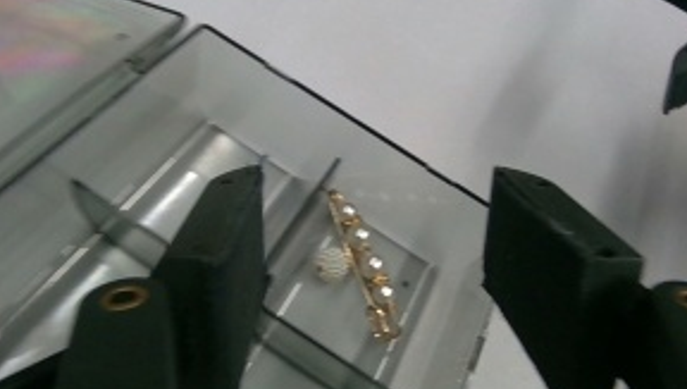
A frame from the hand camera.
- straight-line distance the spot at pixel (657, 108) to the spot at pixel (156, 182) (centimeters): 28.1
- straight-line distance the spot at pixel (22, 161) to the spot at pixel (318, 48) (centimeters): 14.8
- straight-line distance the spot at pixel (490, 153) to the spot at pixel (530, 211) (centimeters): 16.3
- lens-to-spot at pixel (156, 182) distance (centimeters): 18.1
- distant one of the spot at pixel (490, 153), the spot at pixel (657, 108): spot at pixel (657, 108)
- nearer the camera, the spot at pixel (22, 161) or the spot at pixel (318, 48): spot at pixel (22, 161)
